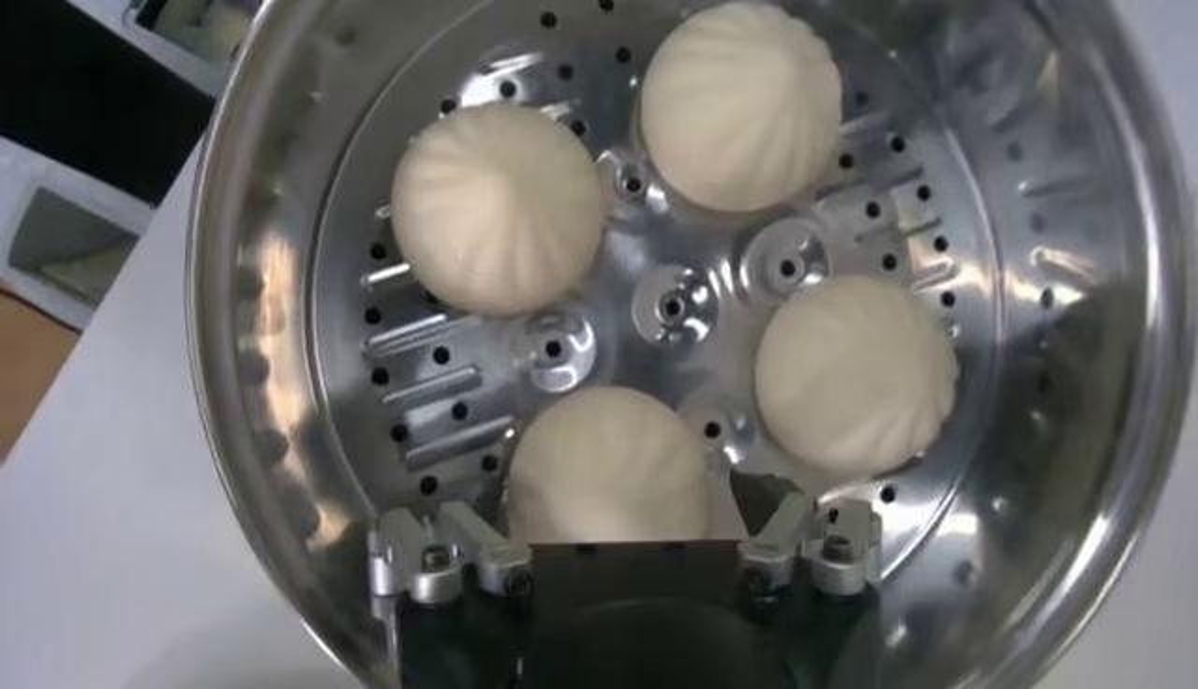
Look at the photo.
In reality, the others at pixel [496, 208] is 7.1 cm wide.
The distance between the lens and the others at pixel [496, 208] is 19.5 cm.
